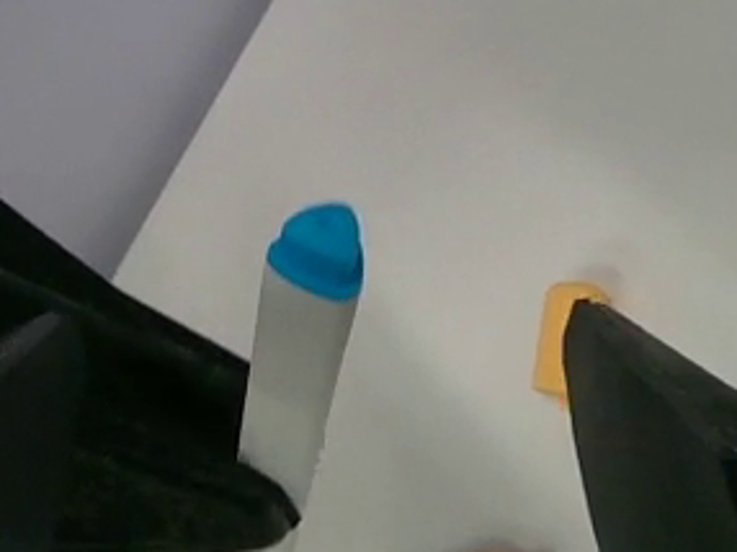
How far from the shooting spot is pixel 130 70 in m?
0.627

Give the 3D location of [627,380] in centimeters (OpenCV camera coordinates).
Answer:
(3.0, 1.2, 12.0)

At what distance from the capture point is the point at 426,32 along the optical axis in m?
0.490

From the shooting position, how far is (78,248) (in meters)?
0.685

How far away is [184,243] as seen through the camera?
23.96 inches

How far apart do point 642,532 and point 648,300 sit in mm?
250

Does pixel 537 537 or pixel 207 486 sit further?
pixel 537 537

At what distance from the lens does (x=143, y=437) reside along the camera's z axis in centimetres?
16.2

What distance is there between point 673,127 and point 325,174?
0.203 m

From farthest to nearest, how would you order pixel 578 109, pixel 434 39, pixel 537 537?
pixel 434 39 → pixel 578 109 → pixel 537 537

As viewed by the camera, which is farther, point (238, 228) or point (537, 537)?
point (238, 228)

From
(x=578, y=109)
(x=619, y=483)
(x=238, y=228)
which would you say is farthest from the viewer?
(x=238, y=228)

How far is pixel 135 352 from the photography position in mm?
168

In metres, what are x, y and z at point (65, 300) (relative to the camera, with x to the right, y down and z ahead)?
(-0.049, 0.004, 0.165)

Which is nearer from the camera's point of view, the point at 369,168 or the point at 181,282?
the point at 369,168

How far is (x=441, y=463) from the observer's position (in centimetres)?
40.6

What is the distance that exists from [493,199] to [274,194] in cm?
16.4

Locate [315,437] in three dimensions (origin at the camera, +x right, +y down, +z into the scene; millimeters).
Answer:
(-8, 24, 159)

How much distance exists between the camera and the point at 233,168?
59.1cm

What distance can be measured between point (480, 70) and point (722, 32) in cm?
12.1

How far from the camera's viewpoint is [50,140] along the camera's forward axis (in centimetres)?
63.2

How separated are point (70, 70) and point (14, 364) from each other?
526 millimetres
